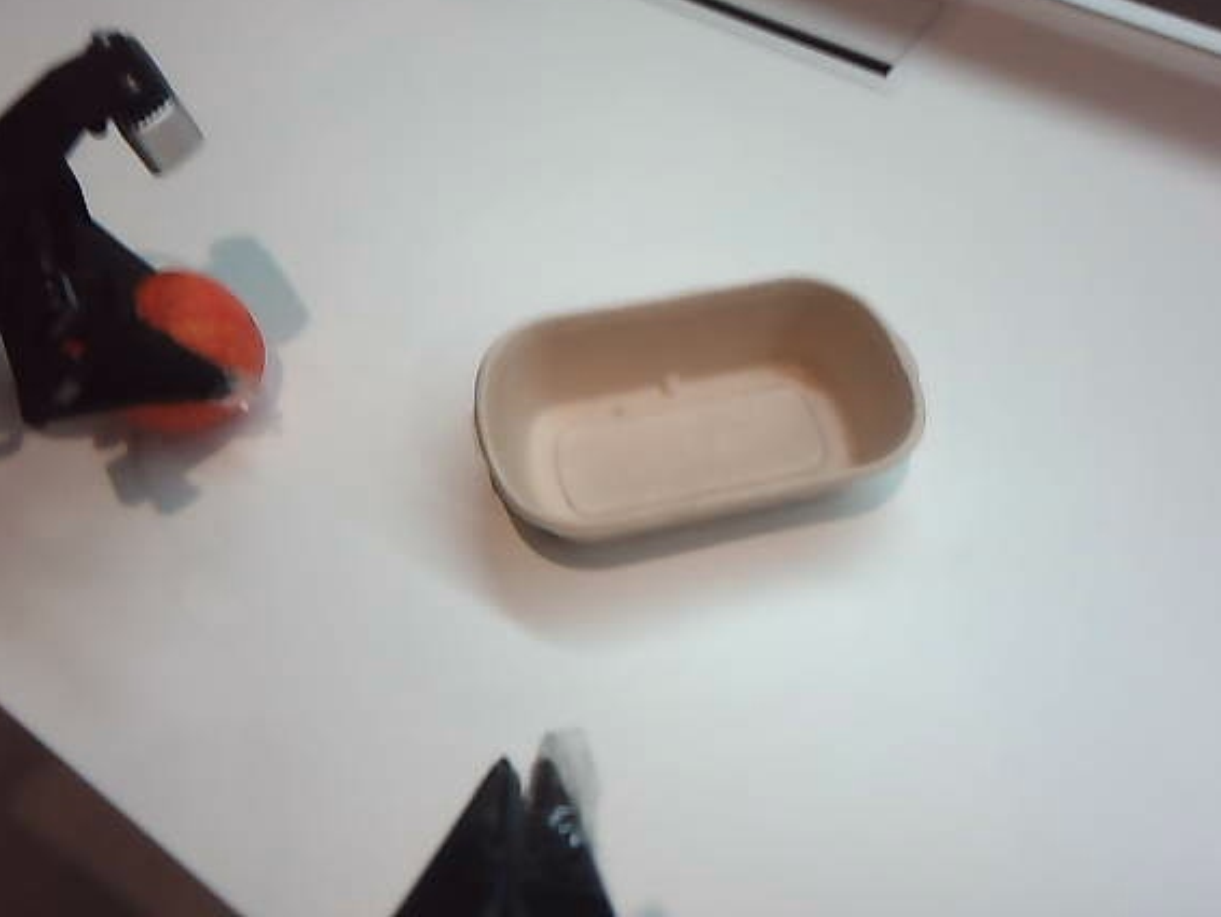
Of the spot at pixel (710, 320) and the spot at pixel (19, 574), the spot at pixel (19, 574) is lower.
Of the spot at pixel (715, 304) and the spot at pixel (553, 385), the spot at pixel (553, 385) is lower.
